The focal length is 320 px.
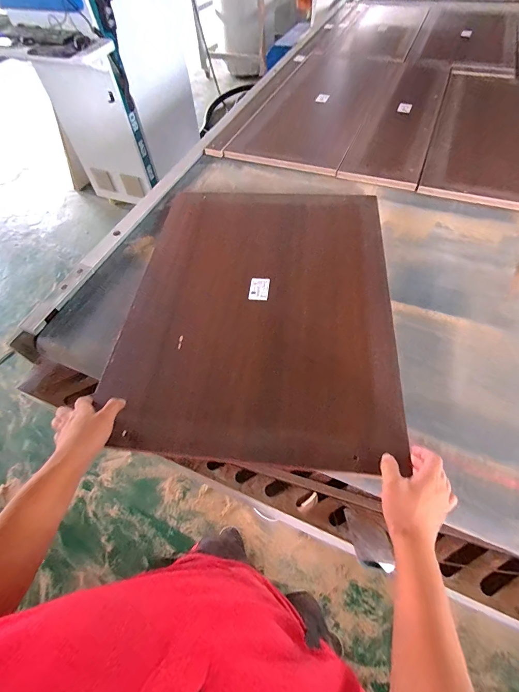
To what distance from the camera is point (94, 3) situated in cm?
143.6

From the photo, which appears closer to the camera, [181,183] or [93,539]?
[181,183]

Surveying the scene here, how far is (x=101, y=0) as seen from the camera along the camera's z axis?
1.45 meters

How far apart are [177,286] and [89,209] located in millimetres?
2214

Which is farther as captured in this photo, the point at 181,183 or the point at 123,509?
the point at 123,509

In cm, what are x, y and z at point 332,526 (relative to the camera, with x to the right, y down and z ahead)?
(13.6, 33.6, 59.7)

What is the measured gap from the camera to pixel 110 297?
2.430 ft

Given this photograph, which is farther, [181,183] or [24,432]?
[24,432]

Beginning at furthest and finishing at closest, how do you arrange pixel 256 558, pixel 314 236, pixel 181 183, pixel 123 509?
pixel 123 509 → pixel 256 558 → pixel 181 183 → pixel 314 236

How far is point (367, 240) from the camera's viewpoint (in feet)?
2.53

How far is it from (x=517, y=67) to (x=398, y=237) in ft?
4.02

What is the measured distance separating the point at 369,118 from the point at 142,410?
1216 mm

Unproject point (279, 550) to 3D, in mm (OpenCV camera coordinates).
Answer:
(83, 851, 1342)

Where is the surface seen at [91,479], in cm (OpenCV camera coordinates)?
(-75.1, 59.6, 143.5)

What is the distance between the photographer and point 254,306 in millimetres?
694

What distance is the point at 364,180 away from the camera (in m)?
0.93

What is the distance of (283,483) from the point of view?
647 mm

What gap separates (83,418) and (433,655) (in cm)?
51.1

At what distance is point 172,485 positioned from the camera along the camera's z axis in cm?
142.5

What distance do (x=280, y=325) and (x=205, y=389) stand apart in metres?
0.20

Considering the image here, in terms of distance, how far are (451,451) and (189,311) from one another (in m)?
0.55

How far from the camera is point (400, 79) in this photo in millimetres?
1273

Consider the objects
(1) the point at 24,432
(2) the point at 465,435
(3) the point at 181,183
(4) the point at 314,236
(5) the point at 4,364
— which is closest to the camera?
(2) the point at 465,435
